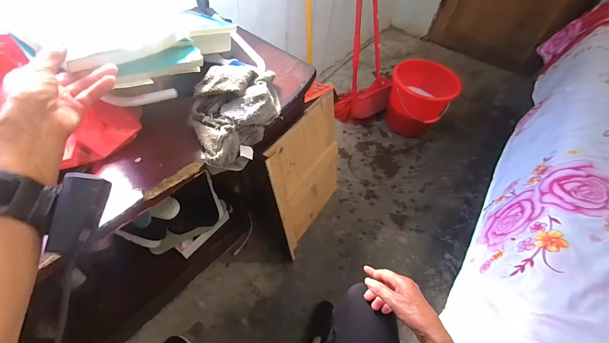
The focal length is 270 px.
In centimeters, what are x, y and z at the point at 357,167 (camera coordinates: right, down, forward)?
(24.2, -1.9, 124.7)

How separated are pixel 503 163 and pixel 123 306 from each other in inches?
51.30

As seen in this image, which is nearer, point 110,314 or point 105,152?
point 105,152

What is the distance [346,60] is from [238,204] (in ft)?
4.023

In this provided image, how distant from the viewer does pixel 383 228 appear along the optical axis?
1.066m

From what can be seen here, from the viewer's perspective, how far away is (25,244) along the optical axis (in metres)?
0.219

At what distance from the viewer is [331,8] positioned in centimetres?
134.1

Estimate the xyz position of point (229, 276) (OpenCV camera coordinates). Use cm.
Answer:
(-25.3, 35.5, 91.2)

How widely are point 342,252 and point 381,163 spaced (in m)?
0.492

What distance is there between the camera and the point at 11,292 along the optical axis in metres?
0.203

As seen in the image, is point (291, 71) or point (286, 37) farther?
point (286, 37)

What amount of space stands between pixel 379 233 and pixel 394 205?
0.152 metres

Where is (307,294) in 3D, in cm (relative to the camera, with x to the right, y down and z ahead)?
(1.1, 41.3, 91.0)

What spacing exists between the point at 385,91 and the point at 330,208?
72.9cm

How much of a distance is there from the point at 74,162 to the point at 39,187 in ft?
0.670

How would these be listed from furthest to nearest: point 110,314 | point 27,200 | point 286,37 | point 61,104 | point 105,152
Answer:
point 286,37 > point 110,314 > point 105,152 > point 61,104 > point 27,200

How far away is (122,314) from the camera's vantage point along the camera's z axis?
724 millimetres

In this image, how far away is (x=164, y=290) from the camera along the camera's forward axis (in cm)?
78.9

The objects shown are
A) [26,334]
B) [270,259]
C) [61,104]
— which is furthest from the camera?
[270,259]

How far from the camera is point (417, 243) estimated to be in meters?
1.031

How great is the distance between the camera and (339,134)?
1377 millimetres

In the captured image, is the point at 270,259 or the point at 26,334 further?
the point at 270,259

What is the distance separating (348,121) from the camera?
4.648 feet
